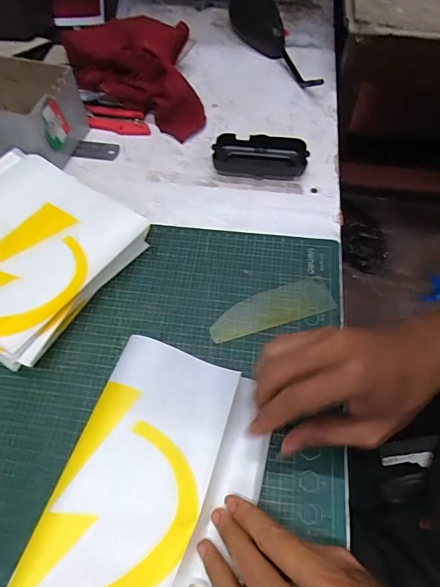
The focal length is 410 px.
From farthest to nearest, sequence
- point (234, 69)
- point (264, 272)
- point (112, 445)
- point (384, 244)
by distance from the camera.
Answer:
1. point (384, 244)
2. point (234, 69)
3. point (264, 272)
4. point (112, 445)

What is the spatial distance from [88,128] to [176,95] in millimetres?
131

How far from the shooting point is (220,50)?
26.98 inches

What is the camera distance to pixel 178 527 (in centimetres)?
27.4

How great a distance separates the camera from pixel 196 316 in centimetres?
40.2

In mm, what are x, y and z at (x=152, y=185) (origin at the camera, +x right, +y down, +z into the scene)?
(-83, -133, 503)

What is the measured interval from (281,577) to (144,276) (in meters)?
0.287

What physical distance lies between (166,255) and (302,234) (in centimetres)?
15.4

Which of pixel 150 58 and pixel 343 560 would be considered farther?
pixel 150 58

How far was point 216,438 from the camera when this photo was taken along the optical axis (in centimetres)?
29.7

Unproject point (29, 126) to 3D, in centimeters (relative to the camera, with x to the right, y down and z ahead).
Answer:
(-21.1, -18.5, 45.2)

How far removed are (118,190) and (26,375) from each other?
0.245 metres

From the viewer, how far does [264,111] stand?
569mm

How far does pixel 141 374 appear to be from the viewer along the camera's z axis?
0.302 metres

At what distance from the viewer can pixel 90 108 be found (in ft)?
1.866

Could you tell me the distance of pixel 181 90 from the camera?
554mm

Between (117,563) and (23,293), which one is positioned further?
(23,293)

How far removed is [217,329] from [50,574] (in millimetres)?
222

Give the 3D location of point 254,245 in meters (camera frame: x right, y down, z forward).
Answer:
(0.038, -0.052, 0.443)

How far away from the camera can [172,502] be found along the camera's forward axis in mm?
277

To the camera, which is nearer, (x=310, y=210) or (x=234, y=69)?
(x=310, y=210)

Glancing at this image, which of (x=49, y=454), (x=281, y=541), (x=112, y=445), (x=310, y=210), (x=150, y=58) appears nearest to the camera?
(x=281, y=541)

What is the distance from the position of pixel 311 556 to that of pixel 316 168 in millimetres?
422
